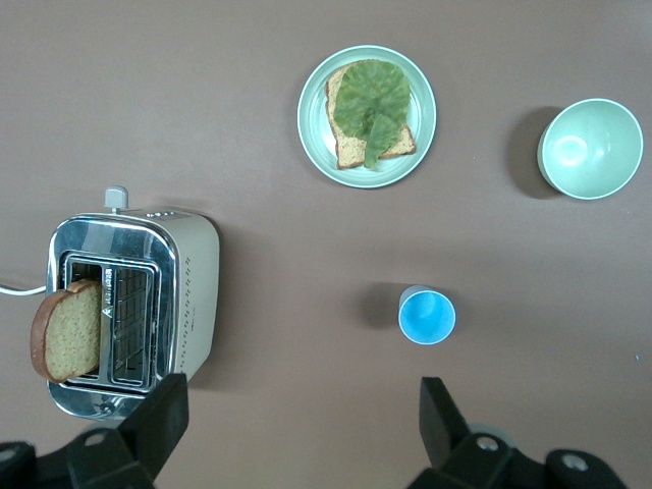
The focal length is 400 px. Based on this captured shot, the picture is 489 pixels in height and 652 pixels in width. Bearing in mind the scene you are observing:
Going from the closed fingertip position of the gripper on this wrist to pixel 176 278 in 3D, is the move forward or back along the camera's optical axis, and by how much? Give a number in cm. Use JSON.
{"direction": "forward", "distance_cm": 28.7}

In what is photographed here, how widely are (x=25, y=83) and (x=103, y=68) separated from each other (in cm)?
12.2

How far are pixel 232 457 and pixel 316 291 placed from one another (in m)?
0.326

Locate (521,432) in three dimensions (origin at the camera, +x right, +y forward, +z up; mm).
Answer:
(319, 652, -306)

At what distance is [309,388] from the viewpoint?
65.1cm

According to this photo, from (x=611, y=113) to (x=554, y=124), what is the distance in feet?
0.245

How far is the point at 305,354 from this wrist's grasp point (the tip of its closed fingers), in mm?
492

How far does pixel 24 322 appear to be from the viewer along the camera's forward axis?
2.115 ft

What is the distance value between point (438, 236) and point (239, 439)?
473 mm

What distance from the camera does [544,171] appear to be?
55.3cm

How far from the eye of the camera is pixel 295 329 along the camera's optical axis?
0.639m

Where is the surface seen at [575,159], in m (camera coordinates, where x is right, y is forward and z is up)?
(0.364, 0.580, 0.132)

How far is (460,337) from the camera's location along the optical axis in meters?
0.633

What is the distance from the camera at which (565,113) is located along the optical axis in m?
0.538

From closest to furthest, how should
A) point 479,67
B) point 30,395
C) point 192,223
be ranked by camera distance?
point 192,223 → point 479,67 → point 30,395

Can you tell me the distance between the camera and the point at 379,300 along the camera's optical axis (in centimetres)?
62.8

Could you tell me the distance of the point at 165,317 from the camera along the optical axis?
45.7 centimetres

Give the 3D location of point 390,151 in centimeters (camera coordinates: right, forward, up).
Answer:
(8.9, 57.5, 14.2)

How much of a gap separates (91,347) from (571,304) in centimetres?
68.3

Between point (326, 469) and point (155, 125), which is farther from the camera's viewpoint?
point (326, 469)

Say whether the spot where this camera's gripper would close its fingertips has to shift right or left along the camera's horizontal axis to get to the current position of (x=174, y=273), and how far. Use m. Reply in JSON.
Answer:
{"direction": "left", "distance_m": 0.166}

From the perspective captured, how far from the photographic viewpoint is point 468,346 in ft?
2.082

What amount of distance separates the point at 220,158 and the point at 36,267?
0.353m

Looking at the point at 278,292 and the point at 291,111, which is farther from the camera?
the point at 278,292

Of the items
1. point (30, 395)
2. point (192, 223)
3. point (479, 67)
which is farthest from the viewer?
point (30, 395)

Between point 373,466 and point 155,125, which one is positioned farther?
point 373,466

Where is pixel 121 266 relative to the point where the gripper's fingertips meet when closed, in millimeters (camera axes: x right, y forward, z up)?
(-225, 281, 42)
